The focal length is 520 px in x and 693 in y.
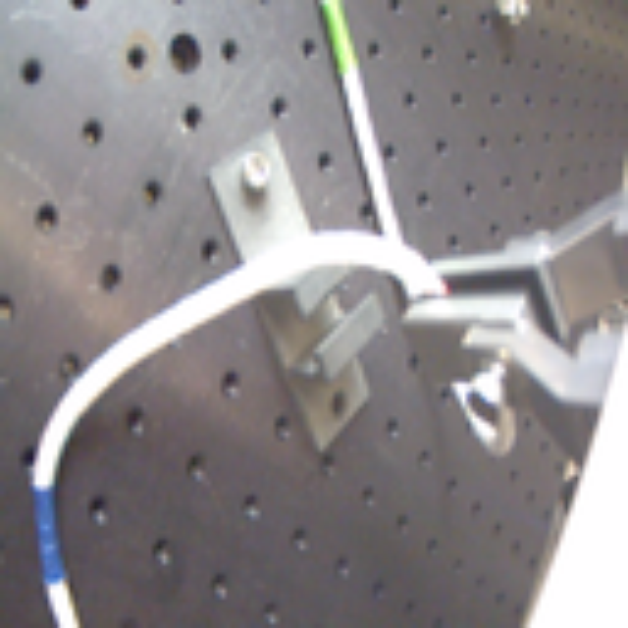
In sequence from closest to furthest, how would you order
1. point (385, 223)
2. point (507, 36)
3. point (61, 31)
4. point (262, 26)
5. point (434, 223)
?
point (61, 31) → point (262, 26) → point (385, 223) → point (434, 223) → point (507, 36)

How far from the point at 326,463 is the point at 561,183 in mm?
213

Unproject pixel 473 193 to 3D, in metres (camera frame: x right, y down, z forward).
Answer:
(0.077, -0.047, 0.248)

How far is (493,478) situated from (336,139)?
157mm

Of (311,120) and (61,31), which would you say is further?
(311,120)

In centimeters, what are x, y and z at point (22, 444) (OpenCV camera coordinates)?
(-8.7, 2.8, 13.2)

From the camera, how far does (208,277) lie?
168mm

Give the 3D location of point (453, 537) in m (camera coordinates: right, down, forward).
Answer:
(0.067, 0.081, 0.240)

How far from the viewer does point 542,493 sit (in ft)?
0.95

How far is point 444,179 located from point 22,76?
0.18m

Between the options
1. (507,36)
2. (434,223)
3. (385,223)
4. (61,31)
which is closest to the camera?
(61,31)

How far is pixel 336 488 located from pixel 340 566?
1.08 inches

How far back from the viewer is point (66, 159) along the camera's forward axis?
140mm

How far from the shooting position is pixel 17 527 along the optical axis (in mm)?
131

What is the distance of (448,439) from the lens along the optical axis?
9.30 inches

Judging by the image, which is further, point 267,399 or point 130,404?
point 267,399

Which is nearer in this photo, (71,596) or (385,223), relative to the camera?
(71,596)

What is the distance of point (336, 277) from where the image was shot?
0.535 feet

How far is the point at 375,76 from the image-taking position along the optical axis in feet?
0.69

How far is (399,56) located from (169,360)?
14.2cm

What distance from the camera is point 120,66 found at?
5.85 inches

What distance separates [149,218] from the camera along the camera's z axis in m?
0.16

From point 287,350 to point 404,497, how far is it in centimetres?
8.1
